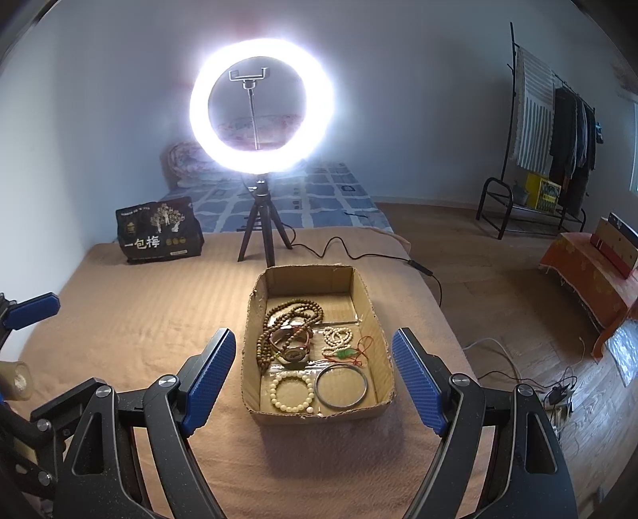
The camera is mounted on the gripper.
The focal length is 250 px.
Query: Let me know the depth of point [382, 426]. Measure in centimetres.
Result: 25.2 cm
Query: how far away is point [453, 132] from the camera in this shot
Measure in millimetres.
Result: 1444 mm
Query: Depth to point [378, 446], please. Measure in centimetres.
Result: 22.9 cm
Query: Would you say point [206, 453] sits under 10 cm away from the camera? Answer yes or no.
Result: No
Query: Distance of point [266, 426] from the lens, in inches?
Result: 10.0 in
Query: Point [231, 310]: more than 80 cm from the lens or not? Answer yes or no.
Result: No
